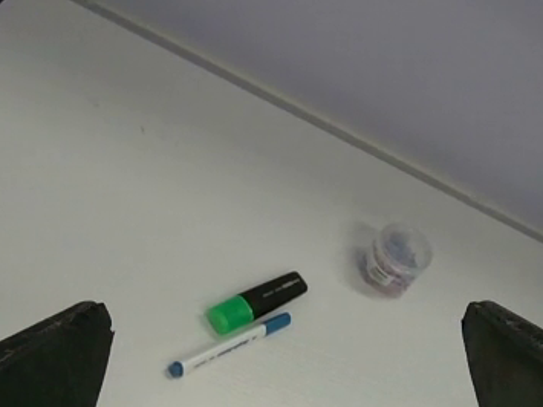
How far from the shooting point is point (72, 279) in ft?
1.562

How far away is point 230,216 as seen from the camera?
58.5cm

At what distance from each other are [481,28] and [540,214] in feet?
0.965

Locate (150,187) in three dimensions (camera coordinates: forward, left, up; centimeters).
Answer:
(56.7, 11.2, 1.4)

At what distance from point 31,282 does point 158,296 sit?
97 mm

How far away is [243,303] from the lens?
0.510 m

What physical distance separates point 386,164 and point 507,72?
6.87 inches

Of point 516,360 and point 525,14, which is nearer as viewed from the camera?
point 516,360

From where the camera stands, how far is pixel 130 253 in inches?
20.17

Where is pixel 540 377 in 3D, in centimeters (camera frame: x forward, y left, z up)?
(9.9, -4.7, -3.0)

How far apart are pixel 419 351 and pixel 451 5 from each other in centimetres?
36.6

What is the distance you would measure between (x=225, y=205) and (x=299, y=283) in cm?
10.8

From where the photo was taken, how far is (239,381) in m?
0.478

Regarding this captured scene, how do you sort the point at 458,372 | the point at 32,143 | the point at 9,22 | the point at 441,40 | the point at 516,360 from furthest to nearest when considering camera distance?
the point at 441,40 > the point at 9,22 > the point at 458,372 > the point at 32,143 > the point at 516,360

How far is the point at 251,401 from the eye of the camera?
0.471 meters

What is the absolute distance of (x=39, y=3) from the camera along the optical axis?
0.662 m

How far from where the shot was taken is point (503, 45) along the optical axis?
656mm

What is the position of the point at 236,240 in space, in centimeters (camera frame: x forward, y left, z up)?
(56.9, 3.3, -3.6)

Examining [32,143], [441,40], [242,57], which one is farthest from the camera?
[242,57]

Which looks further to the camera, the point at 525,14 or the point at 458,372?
the point at 525,14

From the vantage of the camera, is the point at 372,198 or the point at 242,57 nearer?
the point at 372,198

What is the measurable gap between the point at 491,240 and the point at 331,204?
9.13 inches

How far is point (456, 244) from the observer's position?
0.704 m
